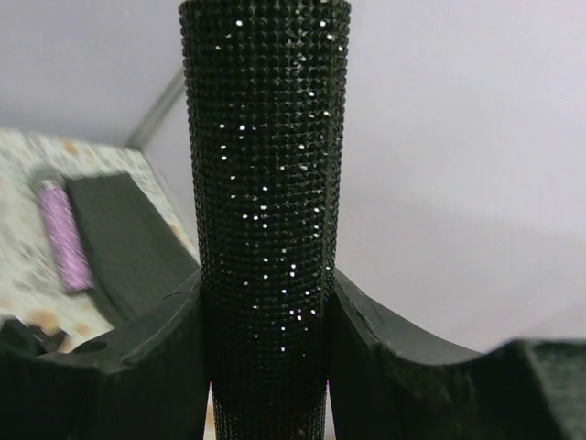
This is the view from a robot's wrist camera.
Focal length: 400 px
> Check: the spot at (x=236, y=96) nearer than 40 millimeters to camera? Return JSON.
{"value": false}
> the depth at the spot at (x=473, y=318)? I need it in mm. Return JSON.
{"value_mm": 630}
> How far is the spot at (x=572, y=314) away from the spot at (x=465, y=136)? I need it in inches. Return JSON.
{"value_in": 11.6}
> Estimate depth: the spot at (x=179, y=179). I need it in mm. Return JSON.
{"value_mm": 914}
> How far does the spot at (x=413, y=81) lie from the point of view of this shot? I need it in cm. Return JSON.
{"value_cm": 65.1}
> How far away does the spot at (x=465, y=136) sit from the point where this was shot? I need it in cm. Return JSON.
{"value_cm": 61.9}
